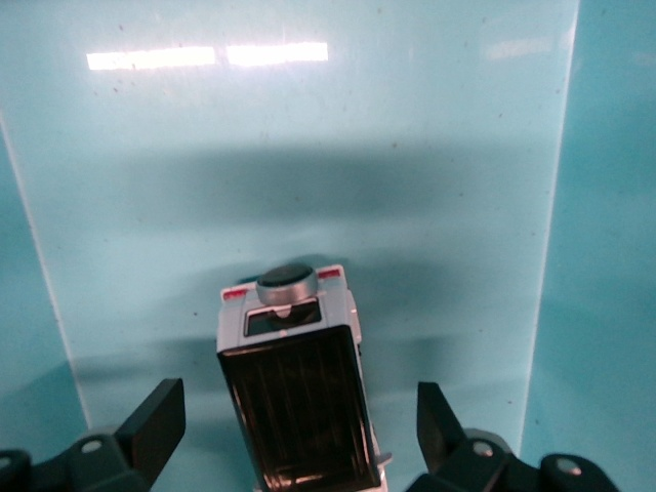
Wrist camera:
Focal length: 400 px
**Question:** What's the spatial distance between the white jeep toy at pixel (297, 394) and the point at (157, 233)? Answer in cm. Leave out the unit.
**Answer:** 8.5

**Question:** Say the depth of the point at (154, 162). Answer in cm. Leave out the unit.
**Answer:** 15.0

**Question:** Calculate the distance from the point at (154, 162) to the point at (66, 302). Answer in cm. Leave out the unit.
**Answer:** 7.1

**Question:** depth of the point at (157, 233)
Answer in cm. Leave out the unit.
**Answer:** 15.9

